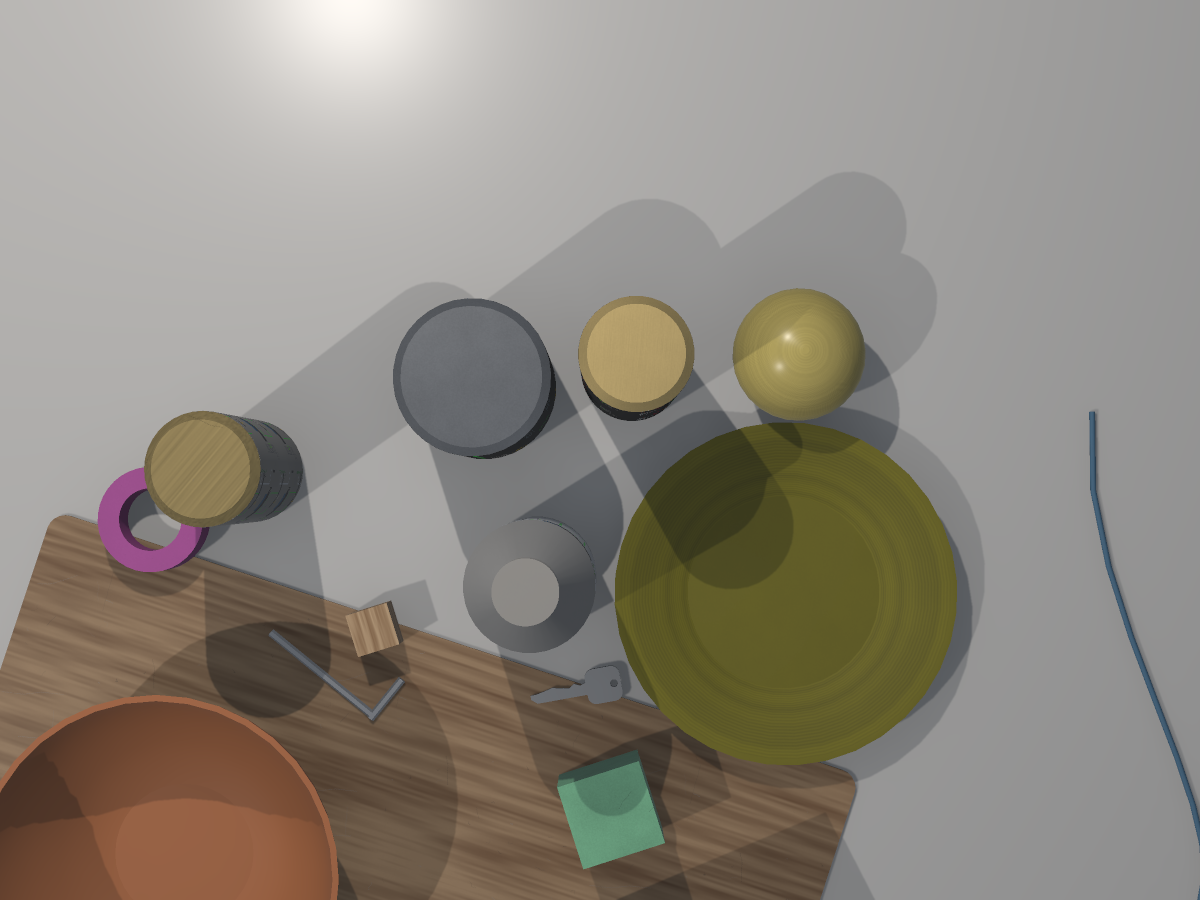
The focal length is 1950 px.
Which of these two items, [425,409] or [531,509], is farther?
[531,509]

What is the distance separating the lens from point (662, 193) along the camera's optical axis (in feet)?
3.340

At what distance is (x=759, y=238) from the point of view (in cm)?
101.8

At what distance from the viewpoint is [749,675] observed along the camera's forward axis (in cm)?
100.7

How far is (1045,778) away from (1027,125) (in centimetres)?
34.1

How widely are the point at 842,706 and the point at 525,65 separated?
37.1cm

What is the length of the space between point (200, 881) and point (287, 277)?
1.037 feet

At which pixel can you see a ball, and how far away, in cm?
(799, 354), 95.0 cm

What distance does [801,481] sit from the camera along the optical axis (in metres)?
1.005

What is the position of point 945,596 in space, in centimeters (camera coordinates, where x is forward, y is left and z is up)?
(99.6, -17.7, -7.5)

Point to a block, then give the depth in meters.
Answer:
[610,809], 0.968 meters

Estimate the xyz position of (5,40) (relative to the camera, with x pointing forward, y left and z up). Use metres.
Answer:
(1.020, 0.311, 0.214)

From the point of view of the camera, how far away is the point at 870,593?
1008mm

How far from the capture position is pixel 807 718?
100.0 centimetres

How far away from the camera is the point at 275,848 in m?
1.003

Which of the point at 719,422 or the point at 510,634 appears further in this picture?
the point at 719,422

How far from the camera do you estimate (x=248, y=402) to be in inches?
40.02

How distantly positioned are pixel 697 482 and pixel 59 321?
34.3 cm
